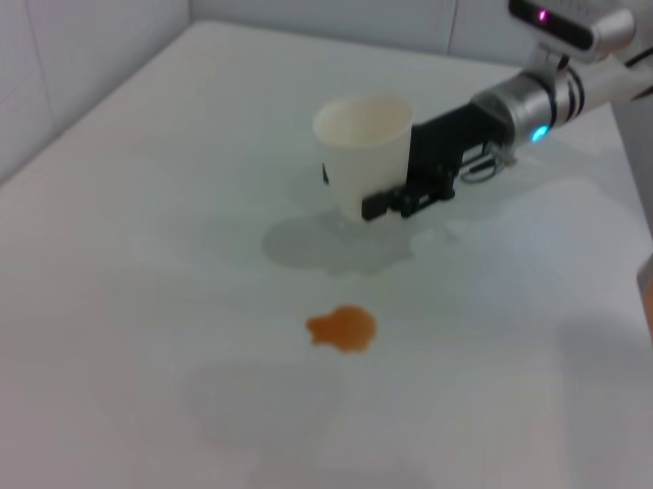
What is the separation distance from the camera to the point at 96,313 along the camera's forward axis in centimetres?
46.0

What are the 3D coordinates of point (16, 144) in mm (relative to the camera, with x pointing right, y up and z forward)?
(-291, 99, 603)

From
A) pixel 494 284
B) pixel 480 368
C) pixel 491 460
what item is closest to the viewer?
pixel 491 460

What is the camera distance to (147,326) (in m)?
0.453

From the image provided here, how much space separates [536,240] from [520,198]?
0.229ft

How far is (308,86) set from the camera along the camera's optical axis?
79.6cm

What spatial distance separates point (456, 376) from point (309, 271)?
147mm

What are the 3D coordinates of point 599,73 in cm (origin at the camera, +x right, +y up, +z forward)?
(23.8, 14.8, 53.4)

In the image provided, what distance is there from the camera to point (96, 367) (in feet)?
1.381

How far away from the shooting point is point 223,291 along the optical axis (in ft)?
1.599

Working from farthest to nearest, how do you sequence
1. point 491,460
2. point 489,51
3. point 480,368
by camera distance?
point 489,51 → point 480,368 → point 491,460

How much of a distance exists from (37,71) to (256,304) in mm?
347

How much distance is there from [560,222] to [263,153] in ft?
1.002

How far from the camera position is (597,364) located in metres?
0.462

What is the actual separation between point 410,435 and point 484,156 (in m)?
0.251

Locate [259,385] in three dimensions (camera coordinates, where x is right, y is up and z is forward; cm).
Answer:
(-4.1, -9.4, 42.0)

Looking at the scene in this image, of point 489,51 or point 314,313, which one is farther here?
point 489,51

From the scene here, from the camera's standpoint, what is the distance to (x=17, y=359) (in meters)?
0.421

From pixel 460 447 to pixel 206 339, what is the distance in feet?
0.617

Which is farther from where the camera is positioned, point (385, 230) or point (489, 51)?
point (489, 51)

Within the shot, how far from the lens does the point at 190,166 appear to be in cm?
62.4

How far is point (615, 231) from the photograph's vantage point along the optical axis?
1.959 feet

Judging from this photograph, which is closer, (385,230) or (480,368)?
(480,368)
